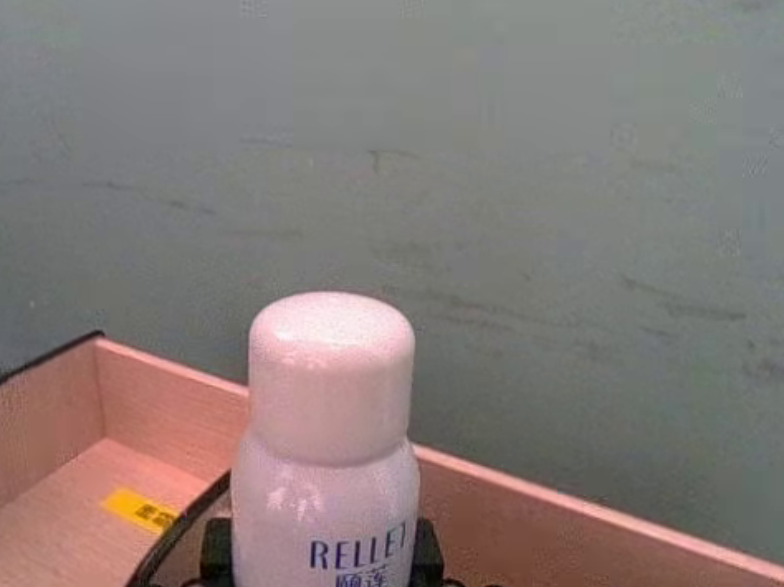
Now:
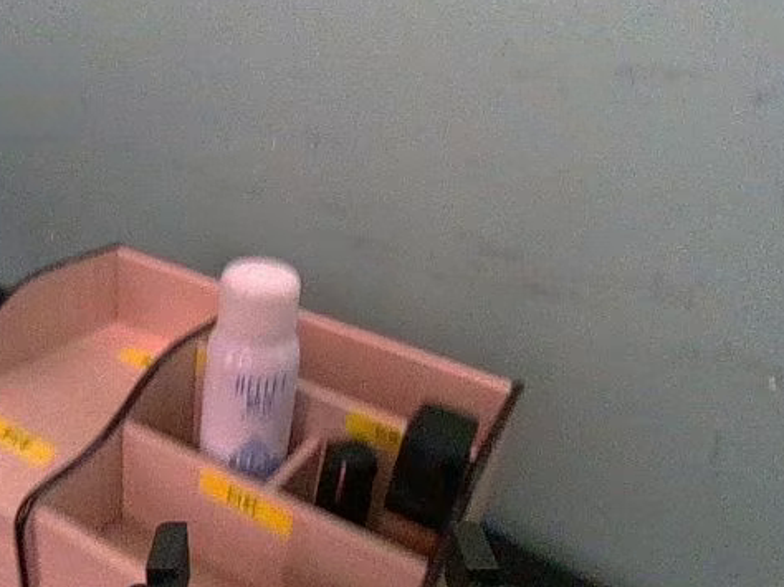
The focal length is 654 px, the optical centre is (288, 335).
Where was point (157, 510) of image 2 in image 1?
out of view
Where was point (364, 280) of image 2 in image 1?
[470, 357]
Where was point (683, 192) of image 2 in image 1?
out of view
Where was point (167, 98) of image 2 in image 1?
[158, 112]
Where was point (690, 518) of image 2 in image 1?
out of view
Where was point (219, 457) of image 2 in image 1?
out of view
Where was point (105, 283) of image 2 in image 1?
[82, 390]
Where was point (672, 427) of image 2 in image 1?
out of view
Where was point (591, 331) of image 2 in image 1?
out of view
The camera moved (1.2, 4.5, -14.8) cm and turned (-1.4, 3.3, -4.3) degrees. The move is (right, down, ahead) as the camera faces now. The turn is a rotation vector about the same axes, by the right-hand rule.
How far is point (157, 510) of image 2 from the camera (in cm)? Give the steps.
Same point in image 1: out of view, so can't triangulate
Depth by eye ≈ 32.8 cm
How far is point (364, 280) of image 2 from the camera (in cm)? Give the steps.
Same point in image 1: (470, 357)
Lens distortion: small
Corrected for the turn = (470, 357) rotated by (1.4, -3.3, 4.3) degrees = (428, 353)
Parallax in y = 353 - 280 = 73 px
Pixels from centre = 353 - 335 = 18 px
Depth = (focal length * move down - pixels from centre * move ahead) / parallax = (654 * 4.5 - 18 * (-14.8)) / 73 = (2943 - (-266.4)) / 73 = 3209.4 / 73 = 44.0 cm
